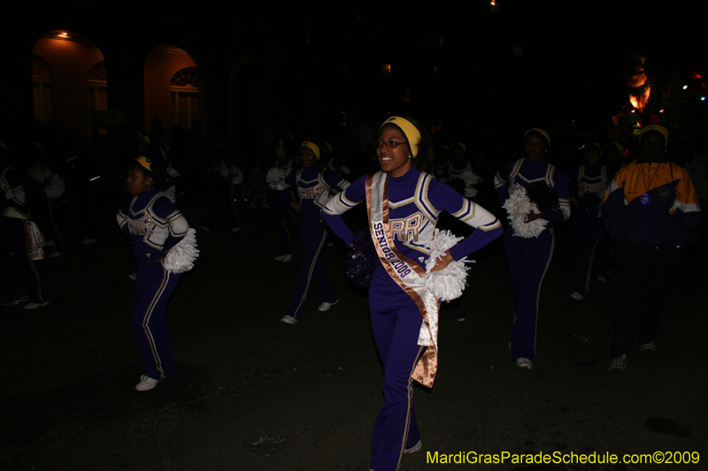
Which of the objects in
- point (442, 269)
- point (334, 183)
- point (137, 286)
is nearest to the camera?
point (442, 269)

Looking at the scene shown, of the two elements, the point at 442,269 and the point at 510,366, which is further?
the point at 510,366

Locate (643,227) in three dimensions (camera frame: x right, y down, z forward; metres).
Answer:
(2.68, -0.07, 4.84)

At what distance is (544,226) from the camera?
16.1 ft

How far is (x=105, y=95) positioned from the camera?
22.0m

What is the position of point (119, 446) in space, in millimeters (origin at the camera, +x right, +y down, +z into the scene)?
(-1669, 1508, 3734)

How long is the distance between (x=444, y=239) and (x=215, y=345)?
11.2 ft

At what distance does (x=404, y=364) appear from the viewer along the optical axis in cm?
318

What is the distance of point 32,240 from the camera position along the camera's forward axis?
6609mm

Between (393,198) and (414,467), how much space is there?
182 cm

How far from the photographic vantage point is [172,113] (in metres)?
22.8

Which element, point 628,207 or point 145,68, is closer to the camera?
point 628,207

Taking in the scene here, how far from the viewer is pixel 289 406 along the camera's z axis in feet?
14.3

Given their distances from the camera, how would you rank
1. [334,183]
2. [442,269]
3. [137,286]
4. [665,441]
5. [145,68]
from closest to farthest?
1. [442,269]
2. [665,441]
3. [137,286]
4. [334,183]
5. [145,68]

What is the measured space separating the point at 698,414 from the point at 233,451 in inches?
146

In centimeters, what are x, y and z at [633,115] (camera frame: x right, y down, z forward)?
(949, -409, 1780)

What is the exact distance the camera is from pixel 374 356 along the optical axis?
17.7ft

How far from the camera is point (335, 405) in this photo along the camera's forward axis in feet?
14.4

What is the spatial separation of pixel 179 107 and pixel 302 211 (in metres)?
18.8

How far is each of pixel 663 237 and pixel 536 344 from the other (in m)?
1.77

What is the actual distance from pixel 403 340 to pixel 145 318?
2.43 metres

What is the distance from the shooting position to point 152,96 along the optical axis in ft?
70.4

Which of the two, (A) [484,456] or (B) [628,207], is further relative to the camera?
(B) [628,207]
